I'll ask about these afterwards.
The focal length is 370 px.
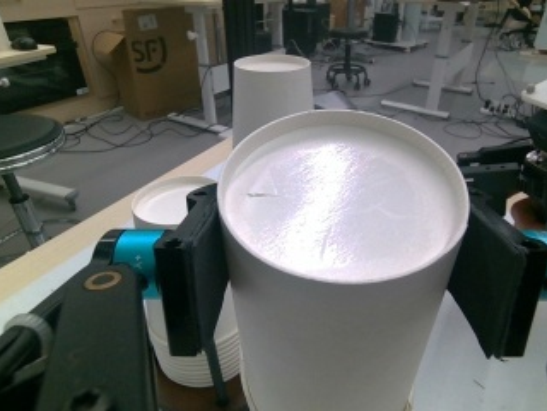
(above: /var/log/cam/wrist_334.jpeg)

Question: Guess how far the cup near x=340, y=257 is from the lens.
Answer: 0.077m

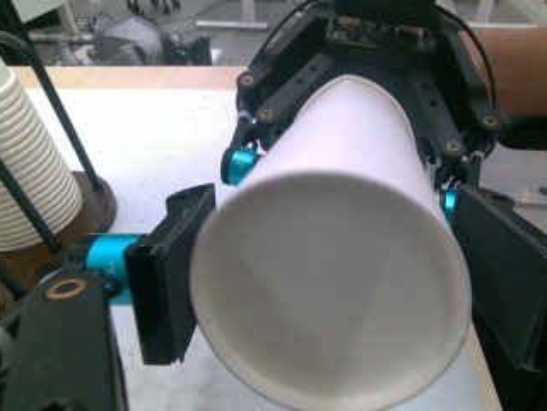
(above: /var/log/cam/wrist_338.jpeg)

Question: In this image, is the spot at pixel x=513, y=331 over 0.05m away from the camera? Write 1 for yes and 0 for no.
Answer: 1

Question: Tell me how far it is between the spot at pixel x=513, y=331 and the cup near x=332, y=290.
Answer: 0.041m

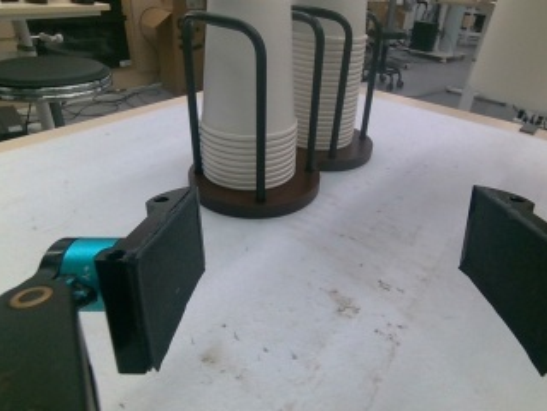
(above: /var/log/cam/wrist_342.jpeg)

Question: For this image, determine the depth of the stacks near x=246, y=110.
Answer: 0.251m

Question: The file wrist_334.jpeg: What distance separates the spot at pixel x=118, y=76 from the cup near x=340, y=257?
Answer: 2.763m

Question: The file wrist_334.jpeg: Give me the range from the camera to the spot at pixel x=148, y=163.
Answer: 1.984m

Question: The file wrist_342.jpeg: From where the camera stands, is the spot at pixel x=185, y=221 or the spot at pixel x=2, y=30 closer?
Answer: The spot at pixel x=185, y=221

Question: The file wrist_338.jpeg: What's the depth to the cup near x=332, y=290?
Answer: 0.074m

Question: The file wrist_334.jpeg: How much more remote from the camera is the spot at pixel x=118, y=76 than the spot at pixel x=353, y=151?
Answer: 2.399m

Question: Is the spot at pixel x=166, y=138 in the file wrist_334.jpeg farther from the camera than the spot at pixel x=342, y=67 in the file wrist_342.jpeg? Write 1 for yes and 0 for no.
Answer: 1

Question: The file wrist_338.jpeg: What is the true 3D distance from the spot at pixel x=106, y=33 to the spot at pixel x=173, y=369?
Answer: 1.981m

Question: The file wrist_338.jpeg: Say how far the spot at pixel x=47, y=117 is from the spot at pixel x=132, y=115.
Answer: 0.094m

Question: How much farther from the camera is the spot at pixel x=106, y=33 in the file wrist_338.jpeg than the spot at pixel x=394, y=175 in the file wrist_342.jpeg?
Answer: 1.471m

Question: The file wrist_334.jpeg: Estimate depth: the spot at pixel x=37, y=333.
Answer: 0.067m

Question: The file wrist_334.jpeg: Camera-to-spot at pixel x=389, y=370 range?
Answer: 0.088m

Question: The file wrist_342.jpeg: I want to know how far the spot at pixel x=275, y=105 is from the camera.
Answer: 0.255m

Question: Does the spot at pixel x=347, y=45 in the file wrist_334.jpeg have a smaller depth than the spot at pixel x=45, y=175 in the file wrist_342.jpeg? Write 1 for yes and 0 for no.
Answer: 0

